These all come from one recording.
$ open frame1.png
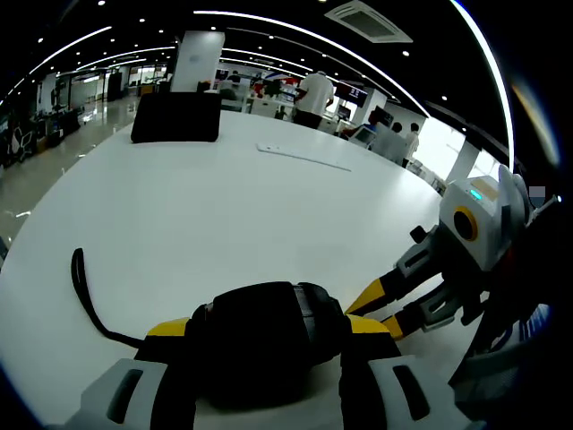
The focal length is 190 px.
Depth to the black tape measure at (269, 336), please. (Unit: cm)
6.9
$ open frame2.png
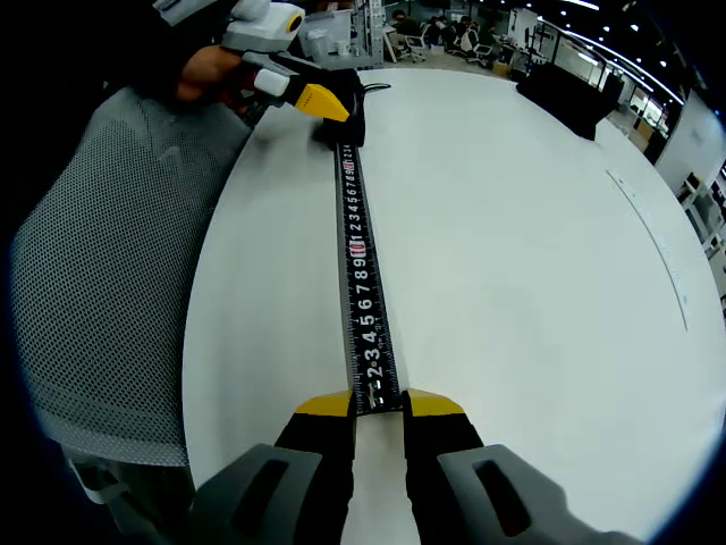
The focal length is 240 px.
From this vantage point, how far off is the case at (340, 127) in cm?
21.6
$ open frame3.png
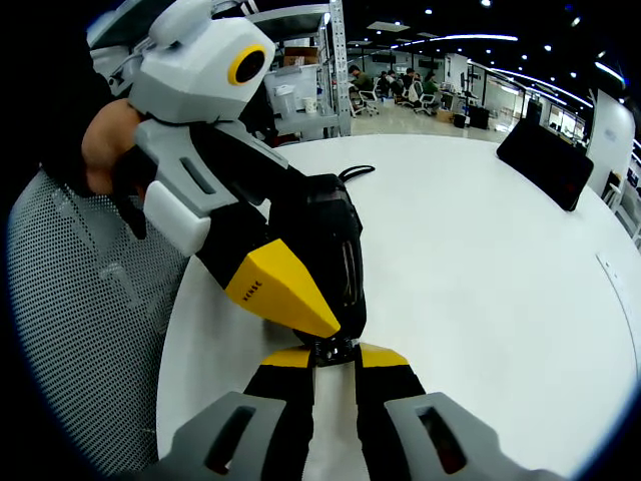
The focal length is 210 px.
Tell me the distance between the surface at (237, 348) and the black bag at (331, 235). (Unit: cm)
10.7
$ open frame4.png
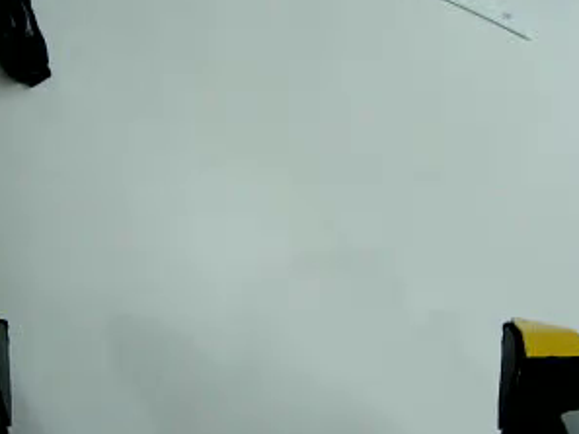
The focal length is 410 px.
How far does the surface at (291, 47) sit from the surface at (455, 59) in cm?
16.6
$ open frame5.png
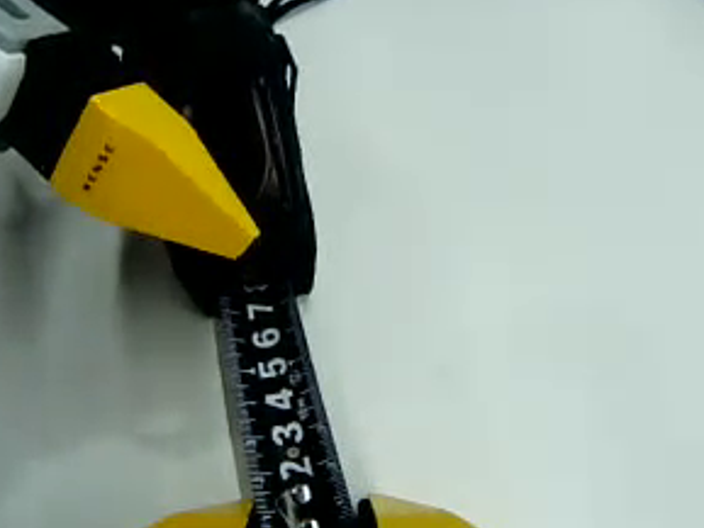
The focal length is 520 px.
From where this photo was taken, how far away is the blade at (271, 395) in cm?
12.8
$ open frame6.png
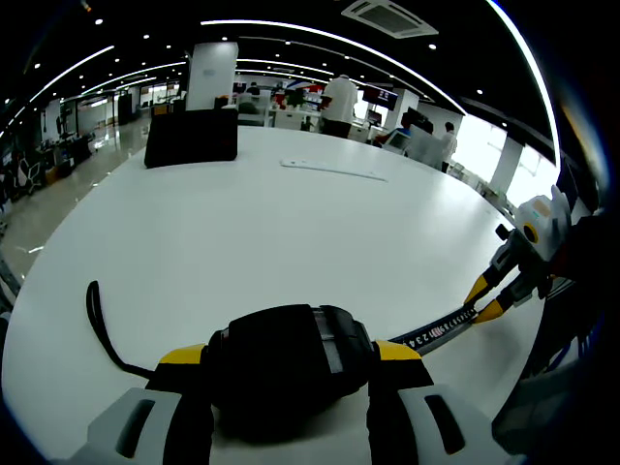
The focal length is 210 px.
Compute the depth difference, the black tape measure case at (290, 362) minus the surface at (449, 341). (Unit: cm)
-9.4
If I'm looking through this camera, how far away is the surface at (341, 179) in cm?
41.9
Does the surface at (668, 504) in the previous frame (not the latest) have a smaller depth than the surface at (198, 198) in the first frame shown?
Yes
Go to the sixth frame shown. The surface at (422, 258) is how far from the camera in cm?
26.1
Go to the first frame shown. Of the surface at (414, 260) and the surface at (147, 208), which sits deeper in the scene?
surface at (147, 208)
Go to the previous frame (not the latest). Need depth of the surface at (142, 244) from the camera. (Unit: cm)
18.4
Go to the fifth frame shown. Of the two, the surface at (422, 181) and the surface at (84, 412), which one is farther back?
surface at (422, 181)
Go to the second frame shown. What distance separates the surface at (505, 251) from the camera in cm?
16.5
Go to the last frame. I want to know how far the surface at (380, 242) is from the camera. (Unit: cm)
26.8
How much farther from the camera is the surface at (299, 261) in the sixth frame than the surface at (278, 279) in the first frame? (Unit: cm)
3.7
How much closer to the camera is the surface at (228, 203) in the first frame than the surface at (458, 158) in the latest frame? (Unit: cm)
376.3
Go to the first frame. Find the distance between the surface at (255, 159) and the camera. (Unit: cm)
37.4
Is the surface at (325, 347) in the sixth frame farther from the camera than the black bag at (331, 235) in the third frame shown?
No
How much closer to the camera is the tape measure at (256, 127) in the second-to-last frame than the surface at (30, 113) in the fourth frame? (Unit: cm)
15.5
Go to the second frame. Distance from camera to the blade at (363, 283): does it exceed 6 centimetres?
Yes
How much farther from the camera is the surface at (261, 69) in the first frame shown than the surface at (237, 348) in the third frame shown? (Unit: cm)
436.3
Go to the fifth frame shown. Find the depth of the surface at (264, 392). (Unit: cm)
12.9
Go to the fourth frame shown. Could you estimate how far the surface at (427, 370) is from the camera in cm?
20.1
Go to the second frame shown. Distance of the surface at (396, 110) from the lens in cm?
28.7
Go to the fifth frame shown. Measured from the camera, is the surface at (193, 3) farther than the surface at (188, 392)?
No
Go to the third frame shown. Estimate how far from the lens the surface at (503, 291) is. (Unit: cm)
13.4
